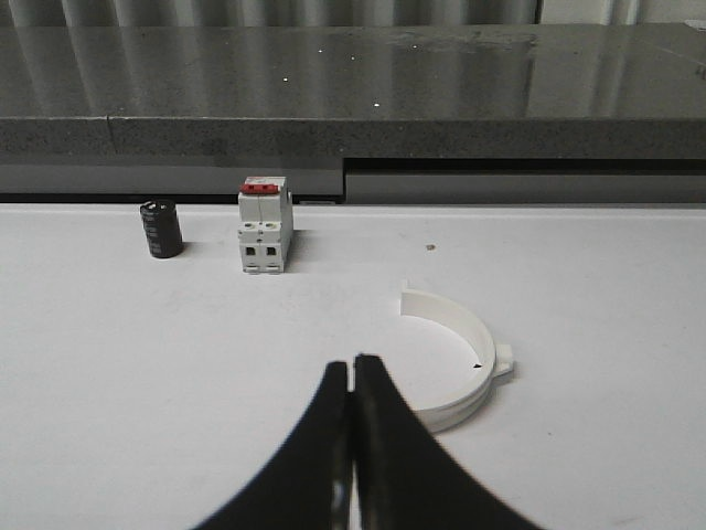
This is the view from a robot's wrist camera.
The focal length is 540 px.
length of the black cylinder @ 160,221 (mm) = 52
